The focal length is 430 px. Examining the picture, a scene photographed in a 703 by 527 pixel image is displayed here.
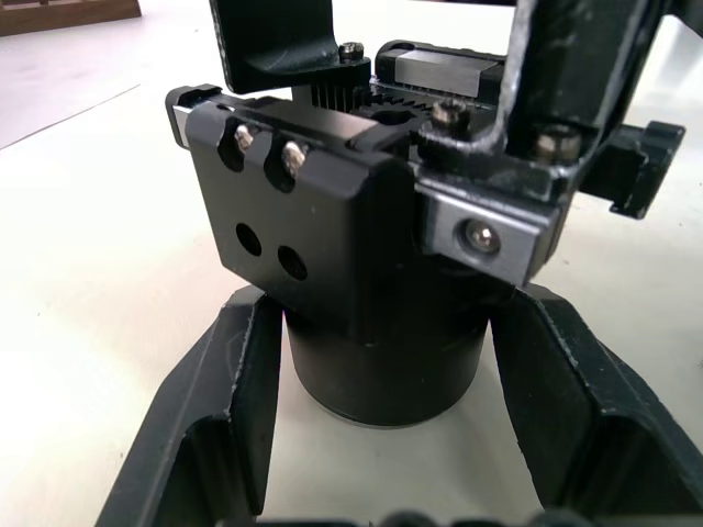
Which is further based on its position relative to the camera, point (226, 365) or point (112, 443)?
point (112, 443)

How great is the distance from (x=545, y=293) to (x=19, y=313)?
5.42 inches

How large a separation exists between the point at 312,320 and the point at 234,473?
0.03 metres

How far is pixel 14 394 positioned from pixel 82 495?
35mm

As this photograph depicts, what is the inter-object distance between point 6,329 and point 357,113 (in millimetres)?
114

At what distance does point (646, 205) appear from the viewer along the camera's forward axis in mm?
61

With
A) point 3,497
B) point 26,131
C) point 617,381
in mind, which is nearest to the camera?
point 617,381

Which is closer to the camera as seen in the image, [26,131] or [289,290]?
[289,290]

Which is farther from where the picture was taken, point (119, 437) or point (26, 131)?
point (26, 131)

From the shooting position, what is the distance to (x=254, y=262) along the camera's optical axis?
7.1cm

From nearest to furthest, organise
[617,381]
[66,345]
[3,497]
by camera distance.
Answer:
[617,381]
[3,497]
[66,345]

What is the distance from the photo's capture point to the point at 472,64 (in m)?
0.07

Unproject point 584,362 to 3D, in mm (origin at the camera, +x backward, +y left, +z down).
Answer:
(-62, -34, 14)

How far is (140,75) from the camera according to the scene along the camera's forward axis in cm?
28.8

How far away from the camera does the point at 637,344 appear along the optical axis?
0.352ft

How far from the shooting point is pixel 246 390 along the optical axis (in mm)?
62

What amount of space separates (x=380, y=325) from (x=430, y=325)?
1.1cm

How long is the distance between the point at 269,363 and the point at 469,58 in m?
0.07

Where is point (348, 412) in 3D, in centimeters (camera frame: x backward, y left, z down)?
(-9.0, 0.1, 3.1)

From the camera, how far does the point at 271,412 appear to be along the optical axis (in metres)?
0.08

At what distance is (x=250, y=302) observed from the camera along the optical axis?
7.5 cm

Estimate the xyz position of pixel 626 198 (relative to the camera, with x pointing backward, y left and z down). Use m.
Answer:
(-0.062, -0.040, -0.010)

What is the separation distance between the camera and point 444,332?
0.08 meters
